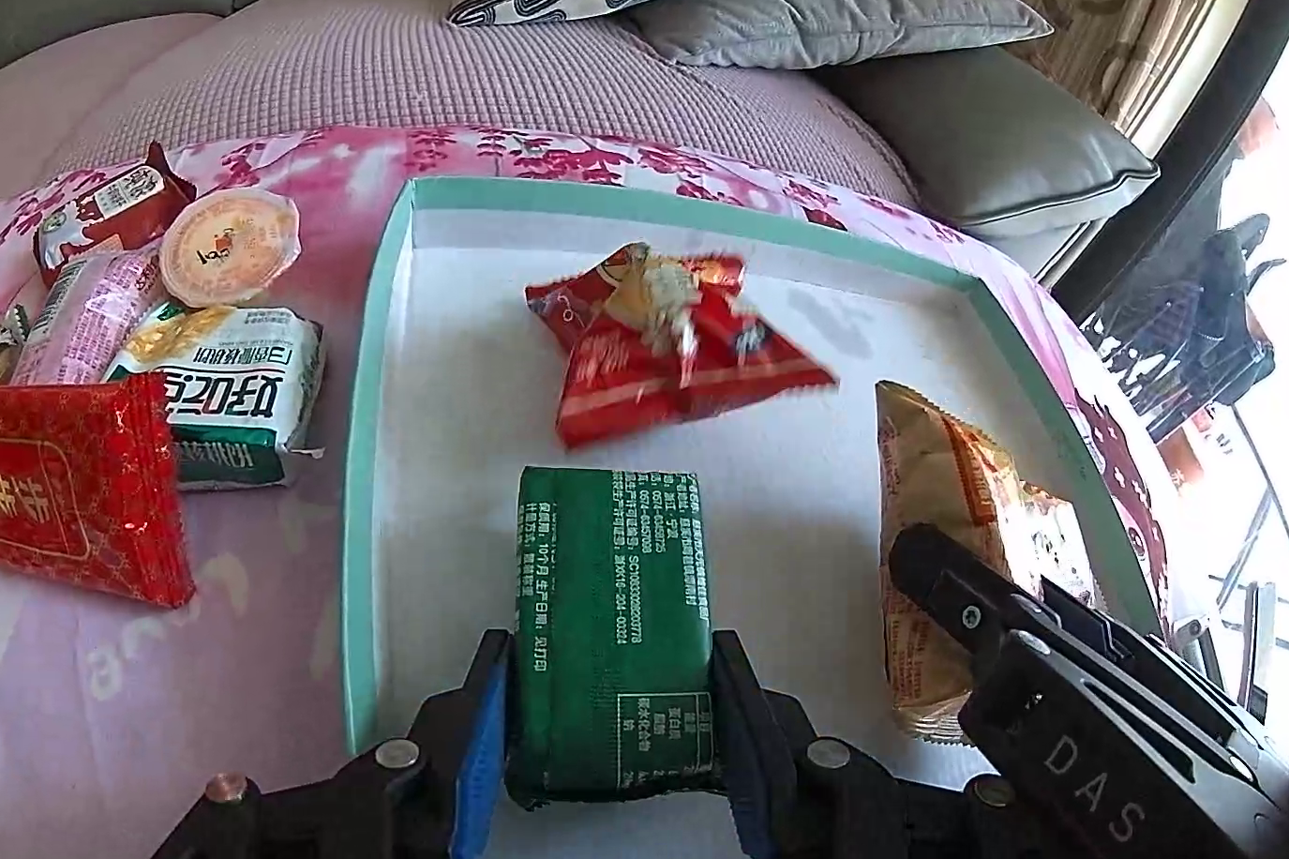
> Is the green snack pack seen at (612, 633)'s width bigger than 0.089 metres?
no
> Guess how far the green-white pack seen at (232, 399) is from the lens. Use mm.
121
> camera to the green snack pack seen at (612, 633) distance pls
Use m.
0.110
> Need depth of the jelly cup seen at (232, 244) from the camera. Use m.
0.141
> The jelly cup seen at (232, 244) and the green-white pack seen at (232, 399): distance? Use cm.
6.4
